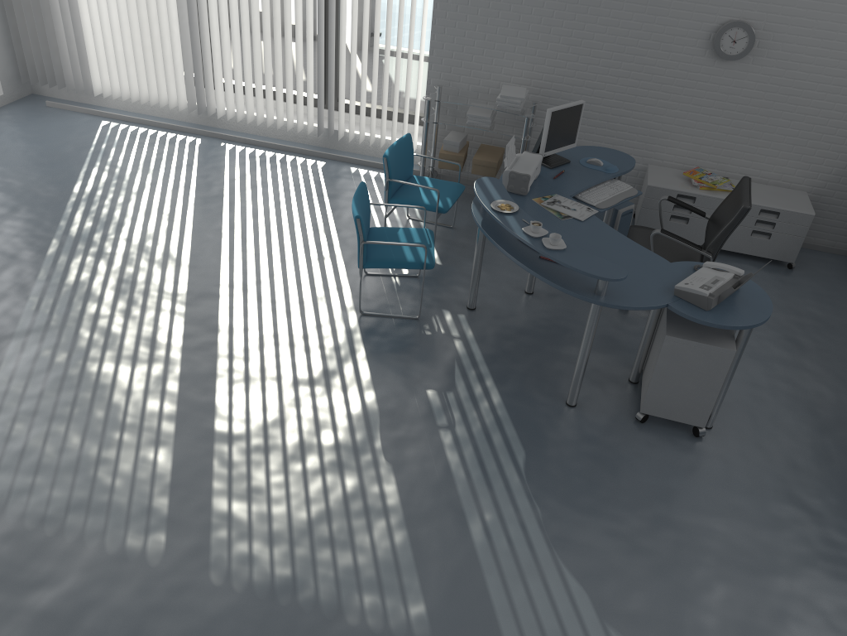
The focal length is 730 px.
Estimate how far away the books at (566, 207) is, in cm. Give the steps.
Endpoints: (547, 198), (592, 215)
Physical size ≈ 29.8 cm
Size in pixels = √((592 - 547)² + (215 - 198)²) = 48 px
Depth = focal length · physical size / size in pixels = 730 · 29.8 / 48 = 453.2 cm
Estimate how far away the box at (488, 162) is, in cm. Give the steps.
Endpoints: (490, 145), (484, 176)
Physical size ≈ 26.5 cm
Size in pixels = √((490 - 484)² + (176 - 145)²) = 32 px
Depth = focal length · physical size / size in pixels = 730 · 26.5 / 32 = 604.5 cm
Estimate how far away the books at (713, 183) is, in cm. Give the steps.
Endpoints: (691, 181), (734, 185)
Physical size ≈ 33.4 cm
Size in pixels = √((734 - 691)² + (185 - 181)²) = 43 px
Depth = focal length · physical size / size in pixels = 730 · 33.4 / 43 = 567.0 cm
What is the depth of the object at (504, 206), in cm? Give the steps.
Endpoints: (490, 203), (518, 209)
Physical size ≈ 15.9 cm
Size in pixels = √((518 - 490)² + (209 - 203)²) = 29 px
Depth = focal length · physical size / size in pixels = 730 · 15.9 / 29 = 400.2 cm
